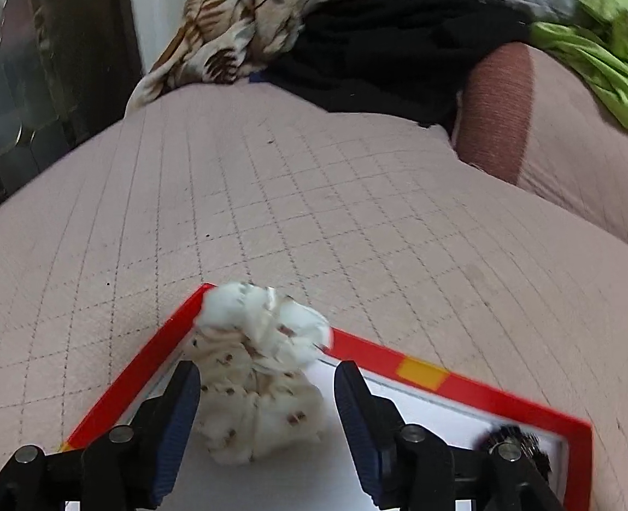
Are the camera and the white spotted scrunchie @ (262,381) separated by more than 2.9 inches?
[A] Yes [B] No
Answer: A
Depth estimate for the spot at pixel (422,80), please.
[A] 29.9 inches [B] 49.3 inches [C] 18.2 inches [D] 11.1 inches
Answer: C
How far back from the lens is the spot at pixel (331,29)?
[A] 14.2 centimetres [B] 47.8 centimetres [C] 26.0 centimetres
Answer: B
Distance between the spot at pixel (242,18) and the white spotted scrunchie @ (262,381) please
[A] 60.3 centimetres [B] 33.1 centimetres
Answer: A
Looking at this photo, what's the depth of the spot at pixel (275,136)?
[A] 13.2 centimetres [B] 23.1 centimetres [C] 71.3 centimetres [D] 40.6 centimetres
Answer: D
